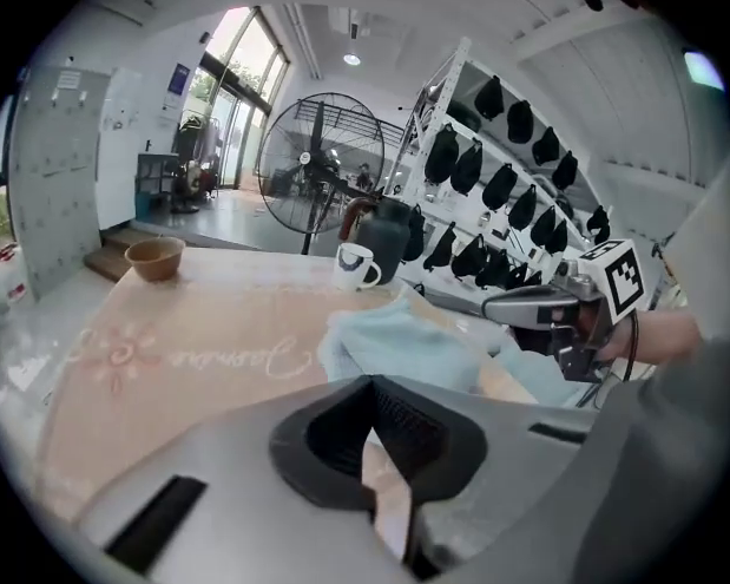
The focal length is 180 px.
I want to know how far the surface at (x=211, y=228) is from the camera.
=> Somewhere near 151.2 cm.
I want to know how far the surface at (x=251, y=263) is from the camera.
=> Somewhere near 36.7 cm.
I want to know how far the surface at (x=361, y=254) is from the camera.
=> Somewhere near 35.8 cm.
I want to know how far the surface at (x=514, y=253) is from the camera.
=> Somewhere near 91.5 cm.
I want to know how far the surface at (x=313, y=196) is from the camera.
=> Somewhere near 92.3 cm.
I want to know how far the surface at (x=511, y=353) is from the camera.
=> Somewhere near 112.1 cm.
